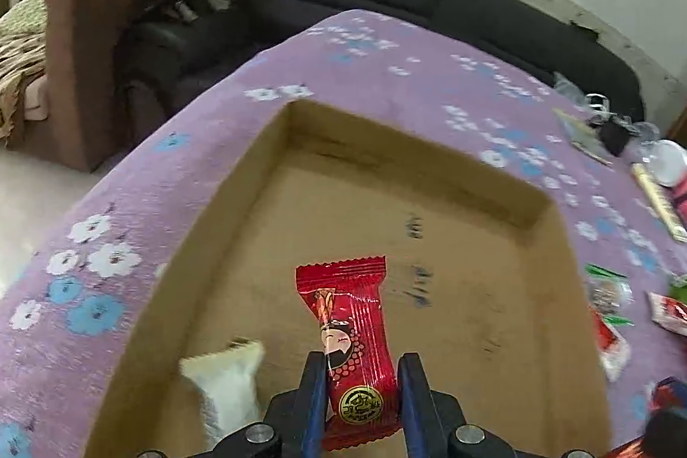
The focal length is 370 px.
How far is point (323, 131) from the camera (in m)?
0.235
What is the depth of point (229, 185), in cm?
16.5
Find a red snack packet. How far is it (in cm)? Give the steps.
Location: (341, 293)
Edges: (339, 261), (361, 443)
Apparent size = √((361 - 339)² + (443 - 261)²) = 183 px
Physical size ≈ 6.2 cm
Depth = focal length × physical size / apparent size = 370 × 6.2 / 183 = 12.5 cm
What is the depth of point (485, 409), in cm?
16.4
